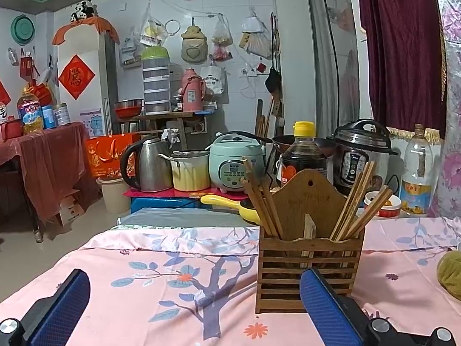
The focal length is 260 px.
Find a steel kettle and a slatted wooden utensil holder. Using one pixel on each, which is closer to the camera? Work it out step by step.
Steel kettle: pixel (153, 170), depth ≈ 104.3 cm
Slatted wooden utensil holder: pixel (309, 193), depth ≈ 35.1 cm
Comparison: 35.1 < 104.3
Closer to the camera: slatted wooden utensil holder
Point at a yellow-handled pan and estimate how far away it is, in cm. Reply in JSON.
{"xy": [207, 198], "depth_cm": 83.0}
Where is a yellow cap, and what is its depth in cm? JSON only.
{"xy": [301, 127], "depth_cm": 36.0}
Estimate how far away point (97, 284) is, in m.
0.421
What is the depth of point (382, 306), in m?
0.296
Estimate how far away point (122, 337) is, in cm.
29.7
